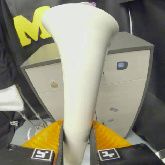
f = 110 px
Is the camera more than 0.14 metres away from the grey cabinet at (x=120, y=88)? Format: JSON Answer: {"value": true}
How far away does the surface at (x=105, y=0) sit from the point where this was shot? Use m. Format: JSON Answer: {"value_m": 0.46}
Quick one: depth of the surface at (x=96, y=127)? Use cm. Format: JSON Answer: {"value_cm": 12}
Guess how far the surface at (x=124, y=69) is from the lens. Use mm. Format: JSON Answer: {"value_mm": 251}
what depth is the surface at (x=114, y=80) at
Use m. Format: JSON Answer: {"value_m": 0.26}
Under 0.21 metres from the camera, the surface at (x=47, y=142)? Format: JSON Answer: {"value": true}
